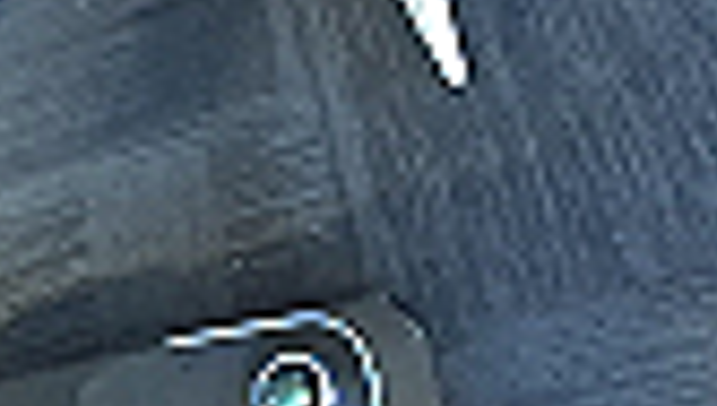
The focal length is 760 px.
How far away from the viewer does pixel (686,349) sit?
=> 75.2 centimetres
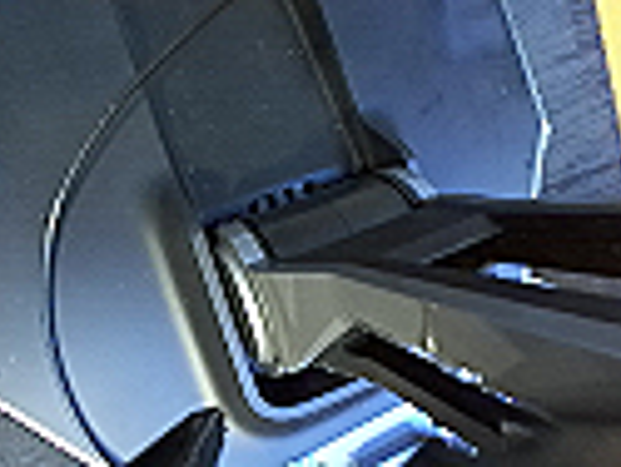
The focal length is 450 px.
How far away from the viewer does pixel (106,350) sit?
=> 35.2 centimetres
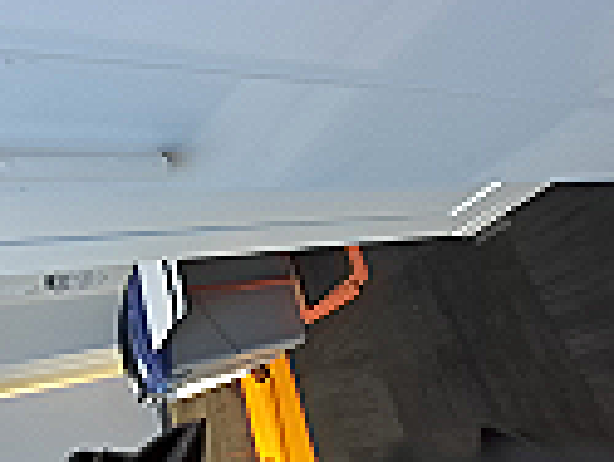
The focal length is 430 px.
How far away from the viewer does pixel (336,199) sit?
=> 74.6 centimetres
